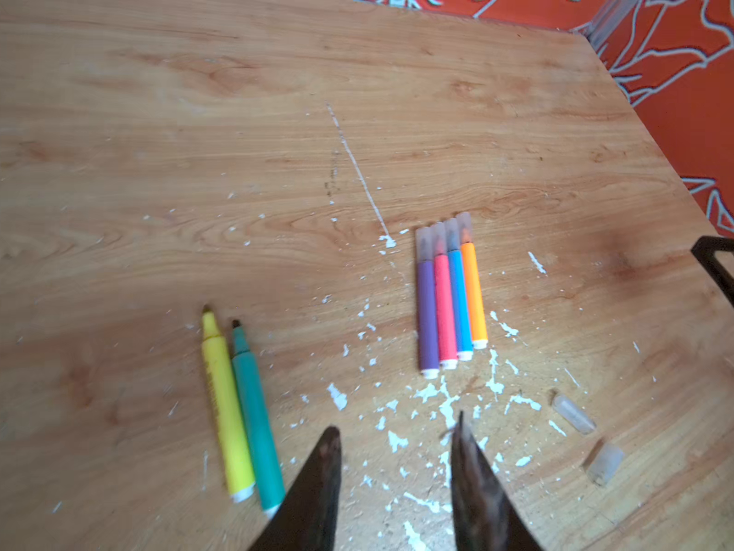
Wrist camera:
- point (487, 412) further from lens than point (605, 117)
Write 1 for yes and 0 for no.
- 0
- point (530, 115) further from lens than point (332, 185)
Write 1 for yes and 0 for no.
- 1
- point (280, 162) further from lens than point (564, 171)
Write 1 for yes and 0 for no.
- 0
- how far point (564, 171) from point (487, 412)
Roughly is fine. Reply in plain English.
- Straight line: 33 cm.
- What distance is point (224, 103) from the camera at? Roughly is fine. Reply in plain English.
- 32 cm from the camera.
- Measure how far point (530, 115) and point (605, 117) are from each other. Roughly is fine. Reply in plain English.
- They're about 17 cm apart.
